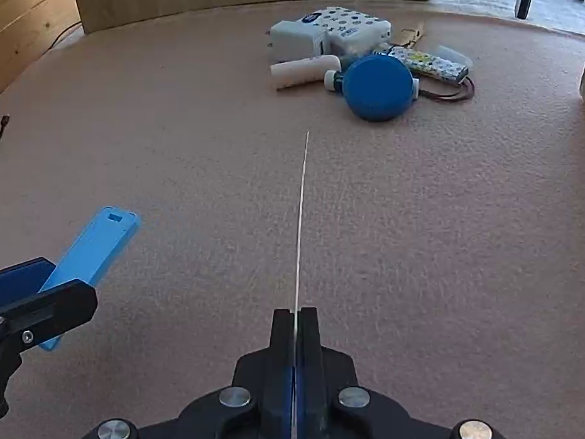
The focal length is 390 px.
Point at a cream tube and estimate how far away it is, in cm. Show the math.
Location: (302, 74)
Edges: (271, 77), (340, 65)
Size in pixels = √((340 - 271)² + (77 - 65)²) = 70 px
True size ≈ 5.5 cm
Depth = focal length × true size / size in pixels = 390 × 5.5 / 70 = 30.6 cm
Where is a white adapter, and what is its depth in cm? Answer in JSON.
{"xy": [318, 35], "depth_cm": 29.0}
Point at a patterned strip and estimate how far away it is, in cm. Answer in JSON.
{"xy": [431, 63], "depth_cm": 27.3}
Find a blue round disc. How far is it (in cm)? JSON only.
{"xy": [377, 90], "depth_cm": 24.6}
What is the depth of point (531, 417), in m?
0.125
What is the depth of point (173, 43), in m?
0.411
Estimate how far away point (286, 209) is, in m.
0.219
